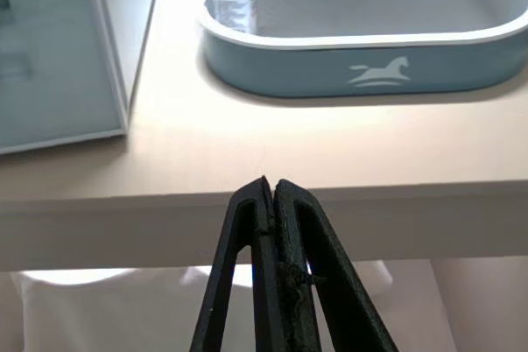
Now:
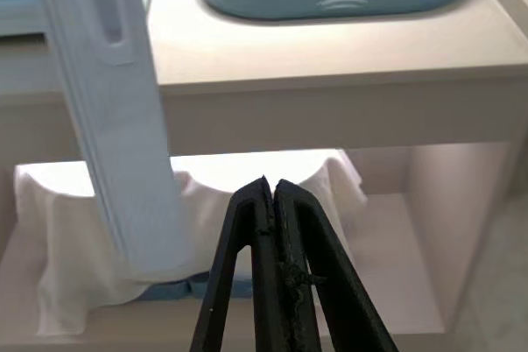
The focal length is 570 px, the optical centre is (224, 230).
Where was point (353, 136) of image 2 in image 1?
[393, 250]
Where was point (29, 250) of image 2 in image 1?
[6, 322]
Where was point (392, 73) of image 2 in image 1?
[449, 183]
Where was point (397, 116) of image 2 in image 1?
[449, 229]
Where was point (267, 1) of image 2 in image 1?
[286, 75]
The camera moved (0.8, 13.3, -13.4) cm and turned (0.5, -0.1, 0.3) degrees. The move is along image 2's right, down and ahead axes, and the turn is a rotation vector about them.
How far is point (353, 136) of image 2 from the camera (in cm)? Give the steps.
Same point in image 1: (393, 250)
Lens distortion: small
Corrected for the turn = (393, 250) rotated by (-0.5, 0.1, -0.3) degrees = (394, 254)
Disparity in y = 254 - 136 = 118 px
Pixels from centre = 254 - 230 = 24 px
Depth = (focal length · move down - pixels from centre · move ahead) / disparity = (570 · 13.3 - 24 · (-13.4)) / 118 = (7581 - (-321.6)) / 118 = 7902.6 / 118 = 67.0 cm
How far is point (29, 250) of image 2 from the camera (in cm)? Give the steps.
Same point in image 1: (6, 322)
Lens distortion: small
Corrected for the turn = (6, 322) rotated by (-0.5, 0.1, -0.3) degrees = (7, 328)
Disparity in y = 328 - 250 = 78 px
Pixels from centre = 328 - 230 = 98 px
Depth = (focal length · move down - pixels from centre · move ahead) / disparity = (570 · 13.3 - 98 · (-13.4)) / 78 = (7581 - (-1313.2)) / 78 = 8894.2 / 78 = 114.0 cm
